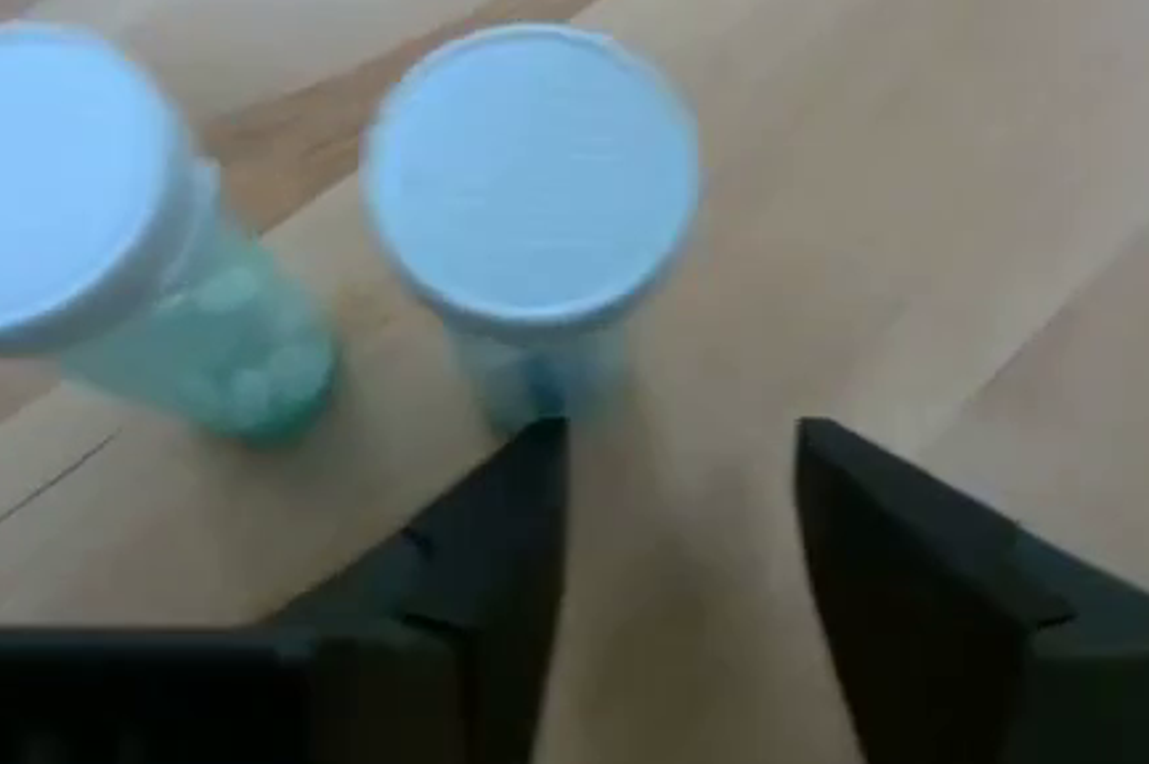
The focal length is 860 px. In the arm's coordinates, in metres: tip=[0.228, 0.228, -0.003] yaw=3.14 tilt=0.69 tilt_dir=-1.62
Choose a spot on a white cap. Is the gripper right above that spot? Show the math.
White cap: pixel (534, 176)
Where the gripper would land: (687, 476)
Gap right in the image ≈ -0.018 m
Gap up in the image ≈ 0.013 m
Image right, in the arm's axes = (cos(yaw), sin(yaw)) = (cos(3.14), sin(3.14)) = (-1.000, 0.002)
Image up, in the arm's axes = (-sin(yaw), cos(yaw)) = (-0.002, -1.000)
Move = gap right · image right + gap up · image up = -0.018 · (-1.000, 0.002) + 0.013 · (-0.002, -1.000) = (0.018, -0.013) m
Goal = tip + move = (0.228, 0.228) + (0.018, -0.013) = (0.246, 0.215) m
Distance to move = √(0.018² + (-0.013)²) = 0.022 m
Lined up (within 0.02 m)? 0.022 ≥ 0.02, so no
